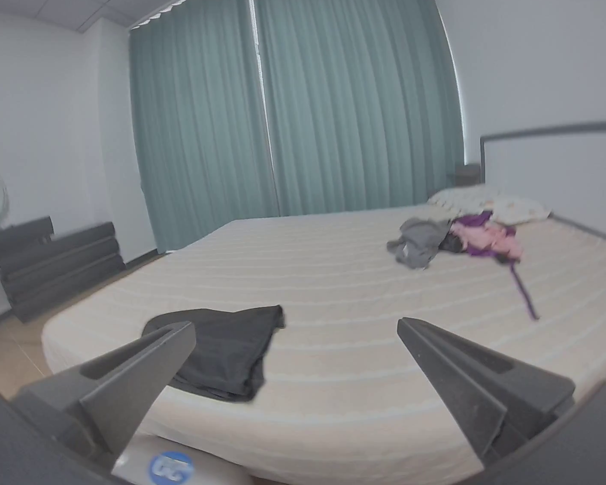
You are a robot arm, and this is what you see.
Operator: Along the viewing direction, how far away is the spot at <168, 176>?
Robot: 6.8 ft.
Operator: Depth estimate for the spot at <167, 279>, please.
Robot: 2.5 ft.
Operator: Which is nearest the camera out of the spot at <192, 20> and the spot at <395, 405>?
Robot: The spot at <395, 405>.
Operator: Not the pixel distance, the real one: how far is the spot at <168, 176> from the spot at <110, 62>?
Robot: 5.0 ft.
